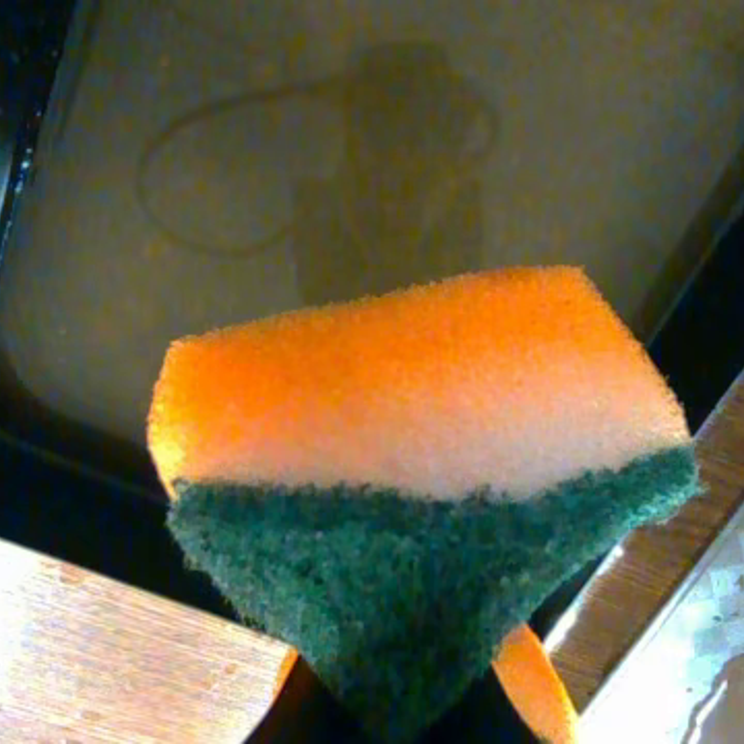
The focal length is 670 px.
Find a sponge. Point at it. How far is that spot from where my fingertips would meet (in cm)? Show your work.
Where the fingertips would meet: at (392, 610), depth ≈ 9.5 cm
Sponge: at (418, 476), depth ≈ 6.0 cm
Ahead = object depth - fingertip depth = 6.0 - 9.5 = -3.5 cm
Right of the fingertips ≈ 0.3 cm
Down from the fingertips ≈ -2.4 cm
Straight-line distance = √(ahead² + right² + down²) = √((-3.5)² + 0.3² + (-2.4)²) = 4.3 cm
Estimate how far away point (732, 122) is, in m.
0.17
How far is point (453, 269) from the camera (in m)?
0.19
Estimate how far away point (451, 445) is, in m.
0.06
